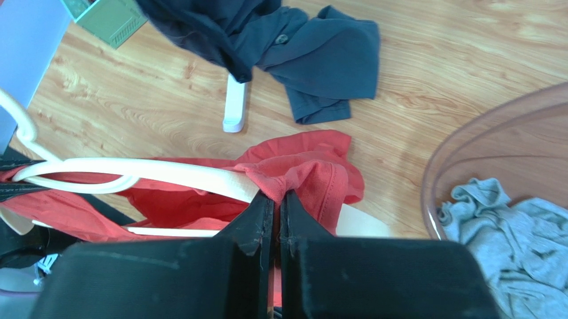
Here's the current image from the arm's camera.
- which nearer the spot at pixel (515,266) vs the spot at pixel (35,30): the spot at pixel (515,266)
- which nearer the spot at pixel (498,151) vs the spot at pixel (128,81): the spot at pixel (498,151)
